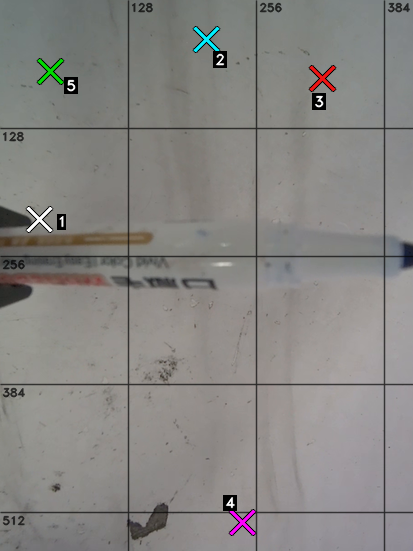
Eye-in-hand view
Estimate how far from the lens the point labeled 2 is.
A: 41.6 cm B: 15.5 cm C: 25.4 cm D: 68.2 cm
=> B
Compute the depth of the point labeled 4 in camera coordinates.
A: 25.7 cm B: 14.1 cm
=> A
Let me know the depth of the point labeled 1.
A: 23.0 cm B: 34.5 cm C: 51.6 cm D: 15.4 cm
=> D
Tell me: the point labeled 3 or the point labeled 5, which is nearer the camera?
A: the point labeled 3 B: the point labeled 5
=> B
